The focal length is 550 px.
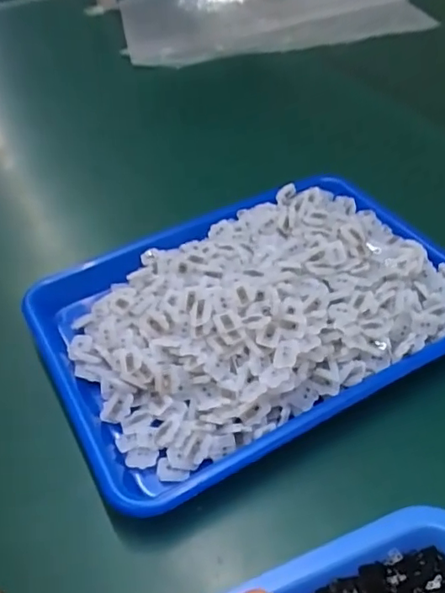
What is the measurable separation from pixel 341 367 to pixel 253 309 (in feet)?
0.25

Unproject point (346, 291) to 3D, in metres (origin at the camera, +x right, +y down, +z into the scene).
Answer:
(0.096, -0.004, 0.429)

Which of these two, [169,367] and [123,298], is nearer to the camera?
[169,367]

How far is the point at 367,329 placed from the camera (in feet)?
1.30

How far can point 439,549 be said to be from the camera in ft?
0.99

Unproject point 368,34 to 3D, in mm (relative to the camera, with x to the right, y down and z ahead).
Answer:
(220, -391, 845)

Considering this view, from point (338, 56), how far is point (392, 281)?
57.7 cm

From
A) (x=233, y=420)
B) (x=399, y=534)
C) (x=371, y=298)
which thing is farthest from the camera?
(x=371, y=298)

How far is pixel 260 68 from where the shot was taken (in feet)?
2.99

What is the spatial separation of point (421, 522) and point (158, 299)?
9.72 inches

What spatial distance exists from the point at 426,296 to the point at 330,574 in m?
0.23

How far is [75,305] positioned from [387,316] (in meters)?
0.27

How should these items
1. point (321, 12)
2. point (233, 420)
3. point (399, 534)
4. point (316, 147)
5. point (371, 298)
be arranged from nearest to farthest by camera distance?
point (399, 534) < point (233, 420) < point (371, 298) < point (321, 12) < point (316, 147)

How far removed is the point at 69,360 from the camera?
0.44 m

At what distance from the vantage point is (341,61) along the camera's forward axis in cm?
88.5

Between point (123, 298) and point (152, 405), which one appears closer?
point (152, 405)

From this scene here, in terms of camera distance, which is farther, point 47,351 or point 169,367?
point 47,351

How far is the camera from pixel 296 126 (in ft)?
3.62

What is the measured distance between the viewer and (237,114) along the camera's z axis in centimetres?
109.6

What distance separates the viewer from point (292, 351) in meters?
0.37

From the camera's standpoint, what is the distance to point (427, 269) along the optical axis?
0.45 m

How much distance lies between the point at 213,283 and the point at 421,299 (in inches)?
6.49

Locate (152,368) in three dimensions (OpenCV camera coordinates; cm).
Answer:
(-5.0, 5.2, 39.8)
